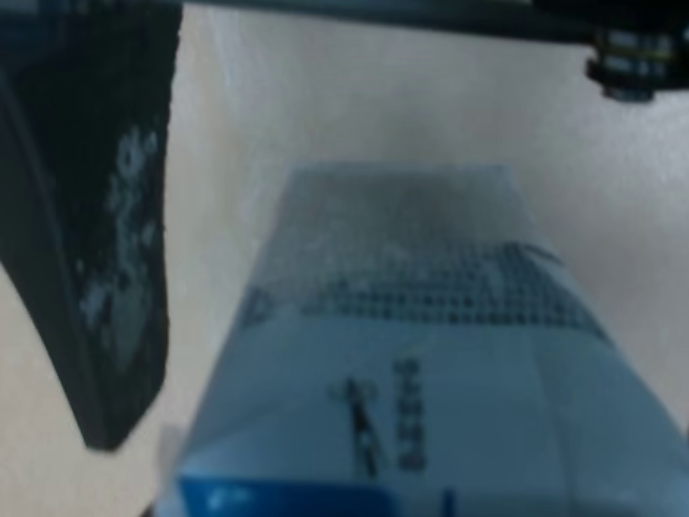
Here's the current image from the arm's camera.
Q: what is distance of the spot at (538,97) to the camera
A: 29.2 centimetres
Q: what is distance of the spot at (588,178) to the camera
A: 28.8 centimetres
Q: what is distance of the spot at (200,247) to the camera
A: 31.4 centimetres
Q: what is distance of the spot at (423,93) to the camera
A: 29.5 centimetres
Q: what is distance of the spot at (357,69) to the camera
A: 29.7 centimetres
Q: what is distance of the spot at (11,357) to the camera
A: 32.3 centimetres
Q: Depth to the spot at (683,229), please.
A: 28.4 centimetres
